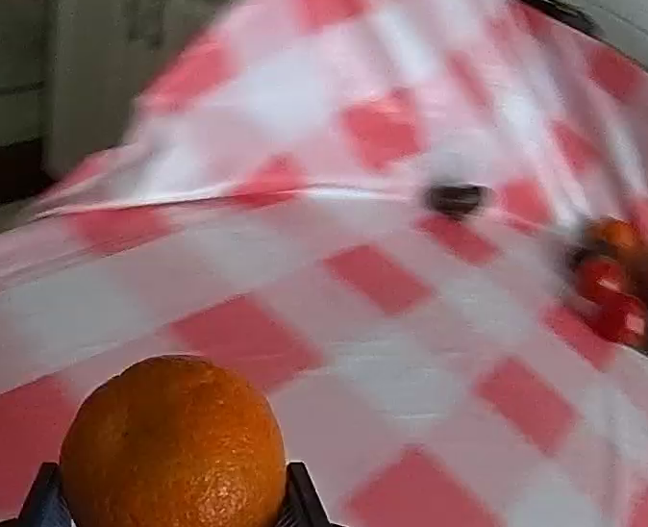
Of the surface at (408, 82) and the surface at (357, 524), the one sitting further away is the surface at (408, 82).
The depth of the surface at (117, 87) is 1.125 m.
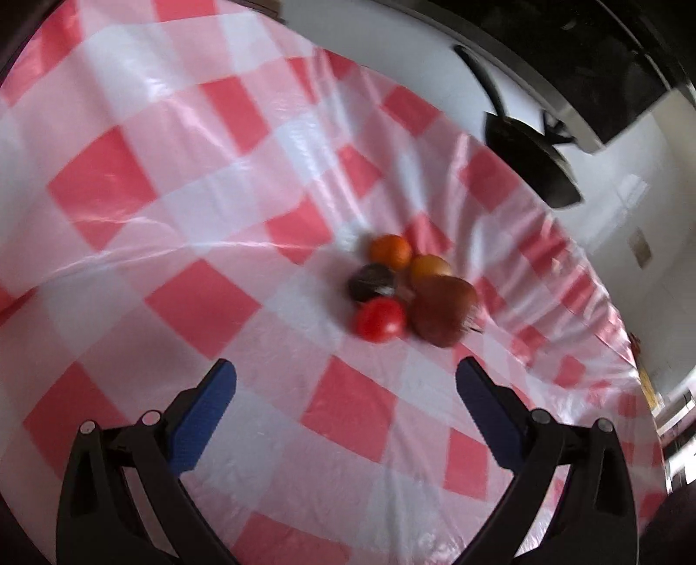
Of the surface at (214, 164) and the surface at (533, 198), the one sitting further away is the surface at (533, 198).
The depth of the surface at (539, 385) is 0.311 m.
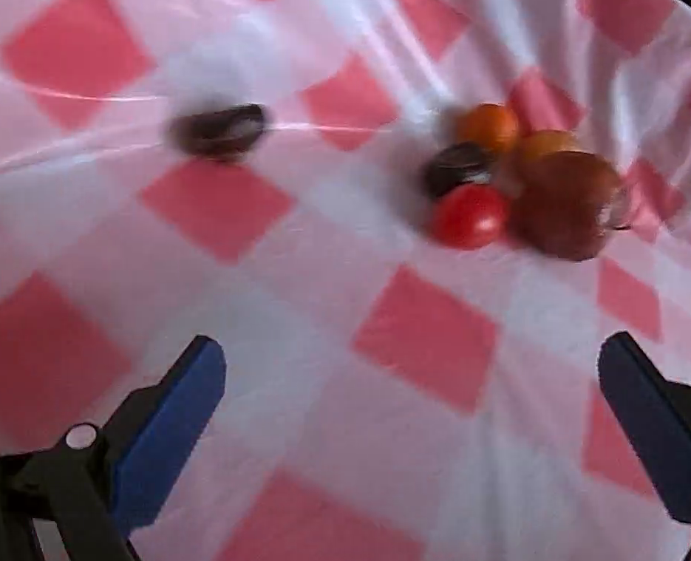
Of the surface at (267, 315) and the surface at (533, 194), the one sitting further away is the surface at (533, 194).
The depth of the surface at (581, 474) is 0.166 m.
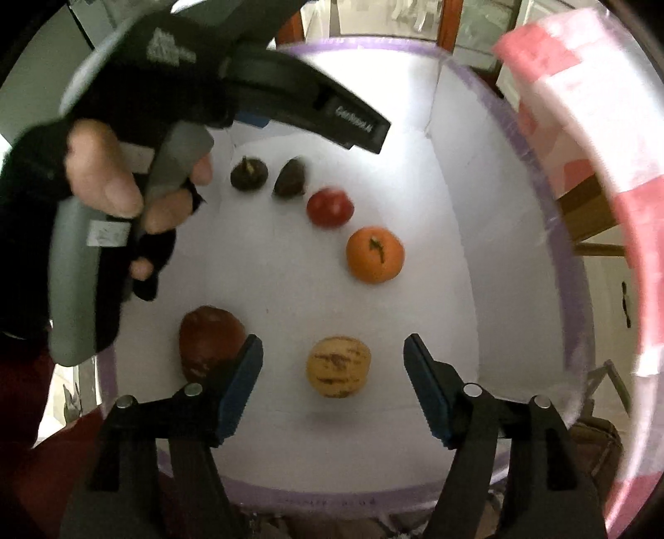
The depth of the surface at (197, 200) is 0.112 m.
